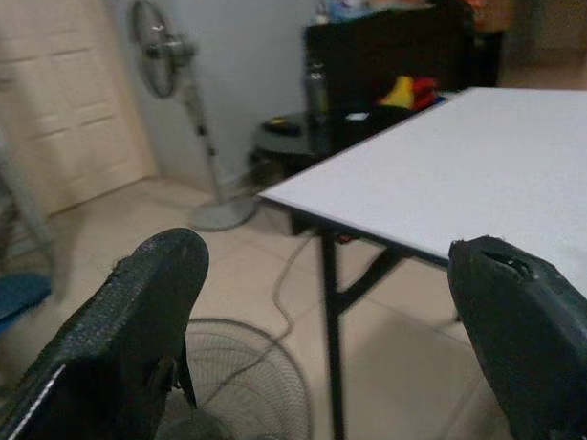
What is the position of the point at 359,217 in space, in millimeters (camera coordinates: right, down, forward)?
(82, -3, 481)

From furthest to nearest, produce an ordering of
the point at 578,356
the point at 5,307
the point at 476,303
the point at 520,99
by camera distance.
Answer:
1. the point at 5,307
2. the point at 520,99
3. the point at 476,303
4. the point at 578,356

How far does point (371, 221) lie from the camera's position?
47.0 cm

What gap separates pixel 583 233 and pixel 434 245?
5.69 inches

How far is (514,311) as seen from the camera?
7.2cm

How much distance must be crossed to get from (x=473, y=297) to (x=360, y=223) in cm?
38.5

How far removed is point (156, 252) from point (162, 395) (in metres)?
0.027

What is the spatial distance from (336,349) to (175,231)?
63.1 cm

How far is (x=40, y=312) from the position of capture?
105.2cm

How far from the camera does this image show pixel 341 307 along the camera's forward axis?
65.9 centimetres

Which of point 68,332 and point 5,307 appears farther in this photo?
point 5,307

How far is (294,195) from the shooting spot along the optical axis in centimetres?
56.4

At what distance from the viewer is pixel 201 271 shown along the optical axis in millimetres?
96

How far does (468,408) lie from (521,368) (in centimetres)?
96.4

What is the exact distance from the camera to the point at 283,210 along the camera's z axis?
550mm

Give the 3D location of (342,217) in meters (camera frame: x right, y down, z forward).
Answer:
(0.061, -0.003, 0.487)

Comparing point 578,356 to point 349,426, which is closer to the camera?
point 578,356

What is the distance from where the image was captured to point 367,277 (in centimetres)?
76.6

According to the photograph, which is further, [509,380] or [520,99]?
[520,99]

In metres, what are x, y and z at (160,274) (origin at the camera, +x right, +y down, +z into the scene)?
(-0.025, 0.010, 0.074)

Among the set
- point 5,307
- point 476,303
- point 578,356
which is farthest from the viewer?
point 5,307

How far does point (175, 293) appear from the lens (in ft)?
0.261
